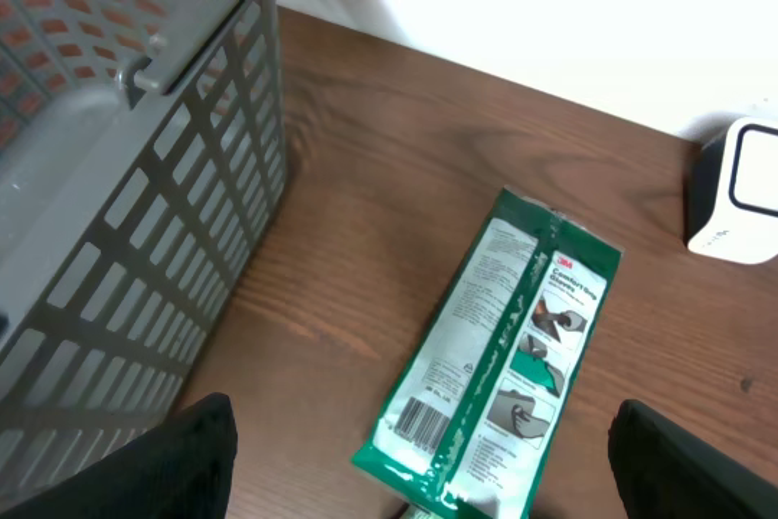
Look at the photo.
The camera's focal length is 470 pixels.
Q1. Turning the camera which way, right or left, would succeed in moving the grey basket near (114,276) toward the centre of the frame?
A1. left

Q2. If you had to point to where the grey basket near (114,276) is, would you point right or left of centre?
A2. left

